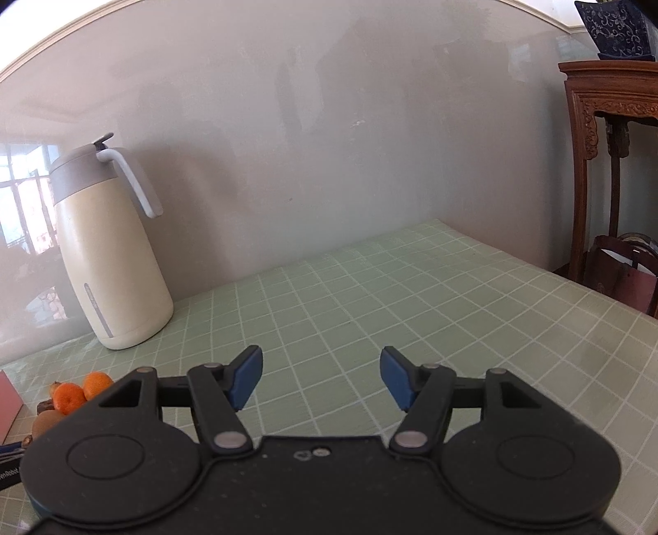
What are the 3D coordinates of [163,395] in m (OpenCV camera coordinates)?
(-0.050, 0.036, 0.082)

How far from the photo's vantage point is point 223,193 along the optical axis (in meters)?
0.43

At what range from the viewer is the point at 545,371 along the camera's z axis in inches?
6.74

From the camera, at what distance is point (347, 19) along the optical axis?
37.8 centimetres

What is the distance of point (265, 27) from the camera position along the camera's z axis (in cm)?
35.4

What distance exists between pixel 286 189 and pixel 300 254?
0.11m

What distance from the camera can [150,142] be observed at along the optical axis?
0.37 metres

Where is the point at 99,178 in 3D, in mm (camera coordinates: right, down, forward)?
(-268, -122, 280)

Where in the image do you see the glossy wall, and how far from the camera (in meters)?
(329, 144), 0.450 meters

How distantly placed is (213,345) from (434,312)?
0.748 feet

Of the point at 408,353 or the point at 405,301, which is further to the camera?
the point at 405,301

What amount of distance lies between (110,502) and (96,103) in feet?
1.73

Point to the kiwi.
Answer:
(47, 423)

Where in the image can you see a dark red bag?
(620, 275)

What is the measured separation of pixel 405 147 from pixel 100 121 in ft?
1.67

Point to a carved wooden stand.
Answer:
(615, 182)

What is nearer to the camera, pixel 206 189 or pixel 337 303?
pixel 337 303

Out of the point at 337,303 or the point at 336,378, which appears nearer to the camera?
the point at 336,378

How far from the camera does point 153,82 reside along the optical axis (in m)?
0.34

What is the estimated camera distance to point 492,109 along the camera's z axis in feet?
1.66

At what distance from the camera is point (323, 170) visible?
0.46 metres
